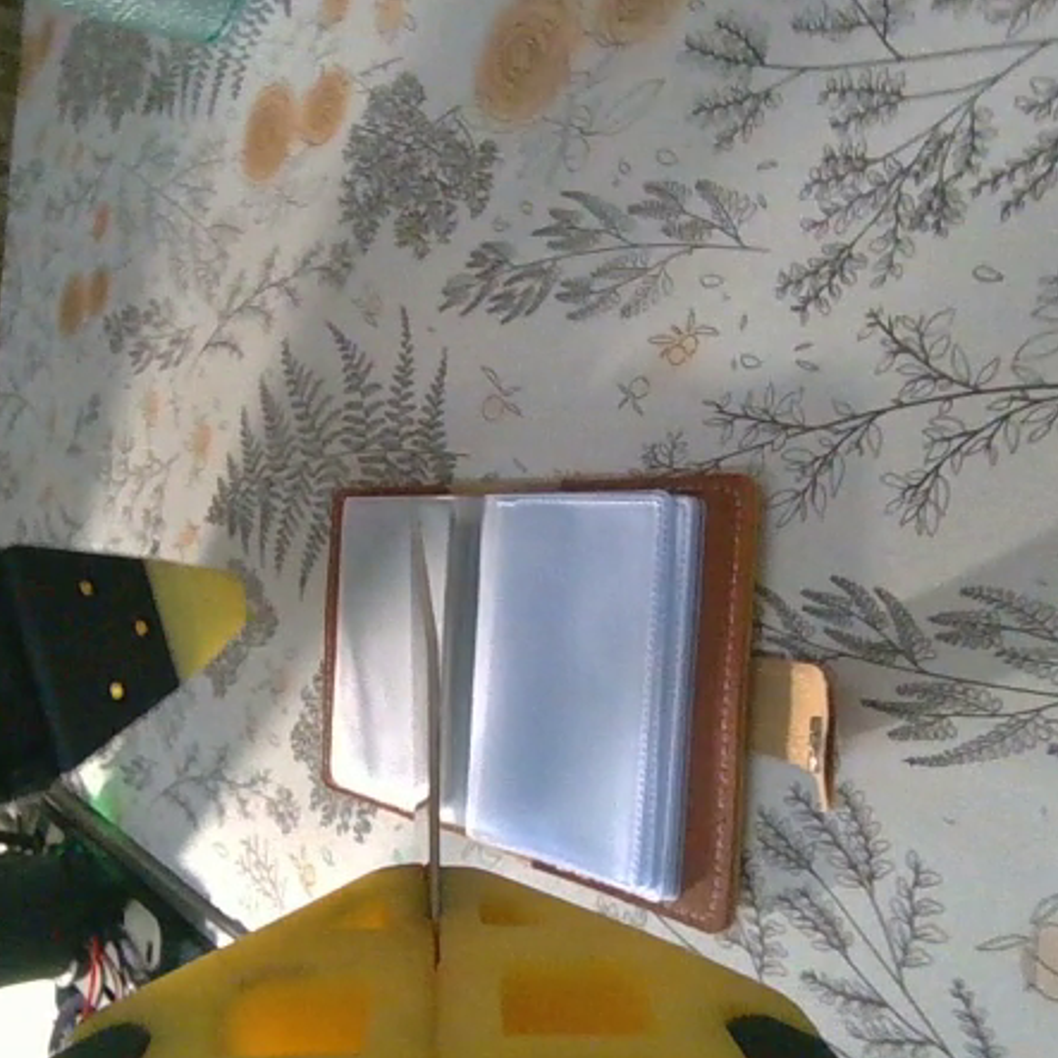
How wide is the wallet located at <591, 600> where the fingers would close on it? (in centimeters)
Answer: 9.7
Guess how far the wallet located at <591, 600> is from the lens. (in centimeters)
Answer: 23.4
